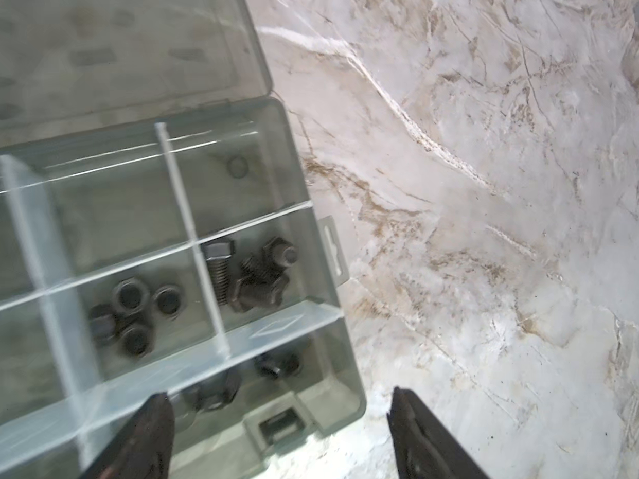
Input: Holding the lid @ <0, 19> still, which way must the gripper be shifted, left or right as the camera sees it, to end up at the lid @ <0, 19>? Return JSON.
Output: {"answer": "left"}
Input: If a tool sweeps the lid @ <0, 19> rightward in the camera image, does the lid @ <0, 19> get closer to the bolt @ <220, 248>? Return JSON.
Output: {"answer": "yes"}
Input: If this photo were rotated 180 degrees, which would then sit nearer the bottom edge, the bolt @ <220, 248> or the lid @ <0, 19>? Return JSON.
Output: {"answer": "the lid"}
